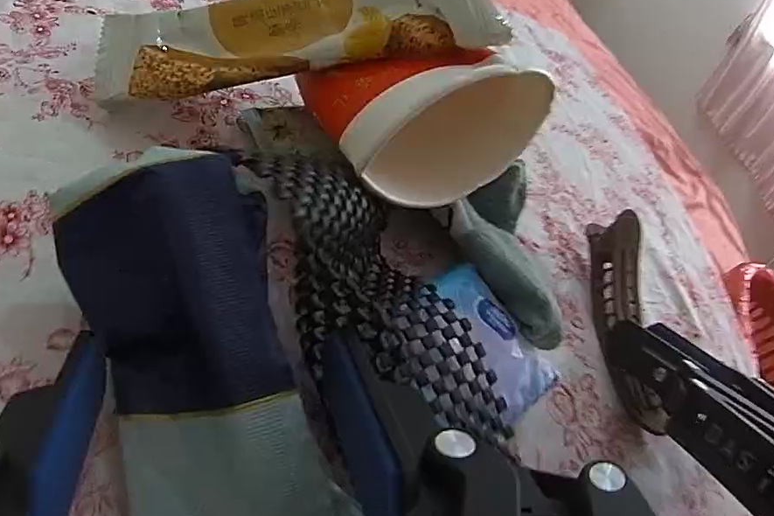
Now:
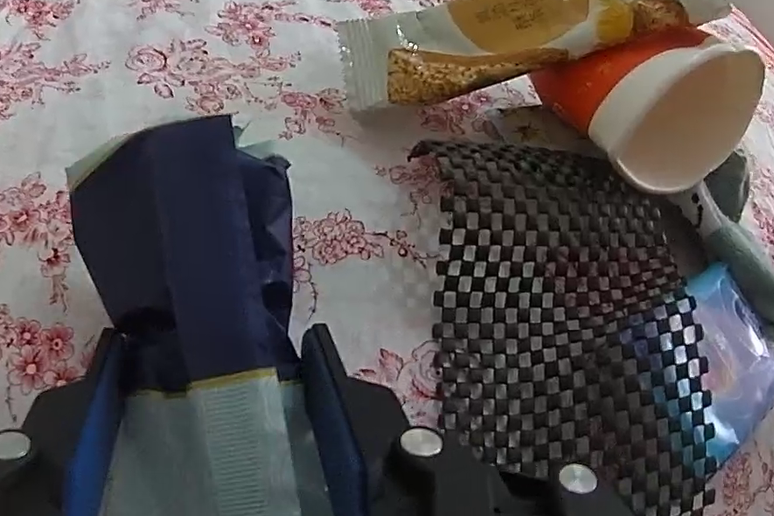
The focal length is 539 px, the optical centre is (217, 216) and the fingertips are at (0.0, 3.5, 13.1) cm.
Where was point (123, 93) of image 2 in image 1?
out of view
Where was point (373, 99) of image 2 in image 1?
[115, 90]
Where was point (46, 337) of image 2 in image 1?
out of view
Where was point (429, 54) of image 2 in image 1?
[177, 53]
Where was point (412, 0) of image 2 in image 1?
[206, 1]
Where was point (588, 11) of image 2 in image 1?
[346, 25]
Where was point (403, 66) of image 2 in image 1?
[149, 61]
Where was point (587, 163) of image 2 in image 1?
[342, 168]
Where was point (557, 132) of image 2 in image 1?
[313, 135]
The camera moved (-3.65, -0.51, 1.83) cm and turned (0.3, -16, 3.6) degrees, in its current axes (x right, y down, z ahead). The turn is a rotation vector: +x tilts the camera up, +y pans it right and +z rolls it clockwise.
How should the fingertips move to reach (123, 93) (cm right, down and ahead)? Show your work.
Same point in image 1: out of view, so can't triangulate
Depth by eye: about 19.8 cm
Right of the camera = (x - centre x) * depth / focal length = (123 - 217) * 19.8 / 539 = -3.5 cm
Down from the camera = (y - centre y) * depth / focal length = (93 - 216) * 19.8 / 539 = -4.5 cm
From the fingertips = (right, down, depth) - fingertips = (-3.5, -4.5, 19.8) - (0.0, 3.5, 13.1) = (-3.5, -8.0, 6.7) cm
Is that point where the fingertips would close? no
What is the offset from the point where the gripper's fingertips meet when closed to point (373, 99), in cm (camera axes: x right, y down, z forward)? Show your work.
Same point in image 1: (115, 90)
Lens distortion: too large to triangulate
Depth by eye: about 17.1 cm
Right of the camera: about 5.2 cm
Down from the camera: about -3.9 cm
From the fingertips = (right, down, depth) - fingertips = (5.2, -3.9, 17.1) - (0.0, 3.5, 13.1) = (5.2, -7.4, 4.0) cm
Is that point where the fingertips would close? no
